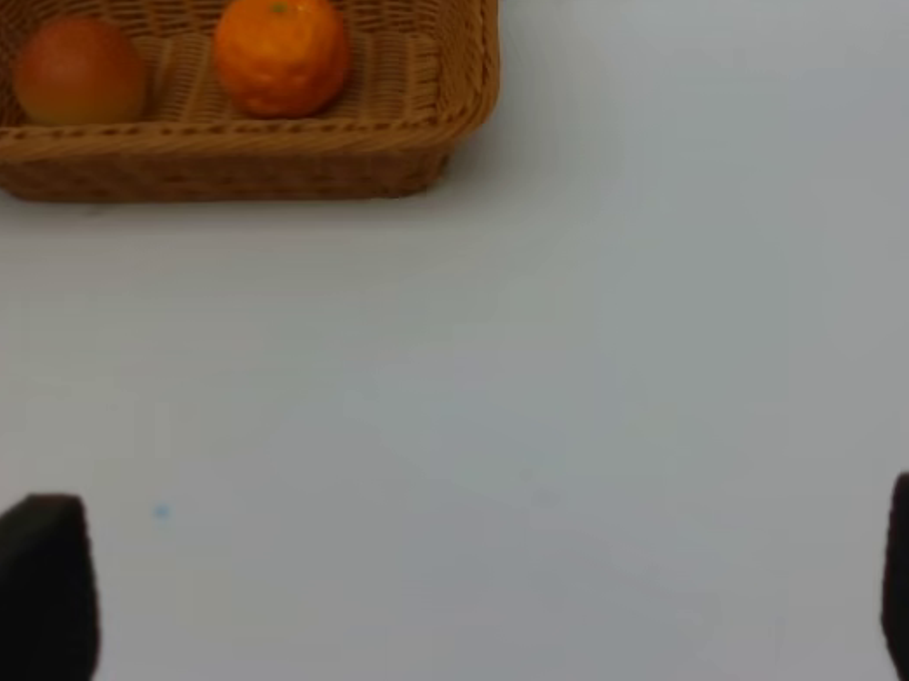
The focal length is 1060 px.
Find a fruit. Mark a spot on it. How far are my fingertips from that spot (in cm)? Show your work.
Where the fingertips would meet: at (480, 529), depth ≈ 12.0 cm
Fruit: at (282, 44), depth ≈ 55.0 cm
Forward = object depth - fingertip depth = 55.0 - 12.0 = 43.0 cm
Right of the fingertips ≈ -9.3 cm
Down from the fingertips ≈ -14.4 cm
Total distance = √(forward² + right² + down²) = √(43.0² + (-9.3)² + (-14.4)²) = 46.3 cm
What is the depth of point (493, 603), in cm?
39.6
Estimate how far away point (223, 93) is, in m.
0.60
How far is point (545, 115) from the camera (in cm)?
59.2
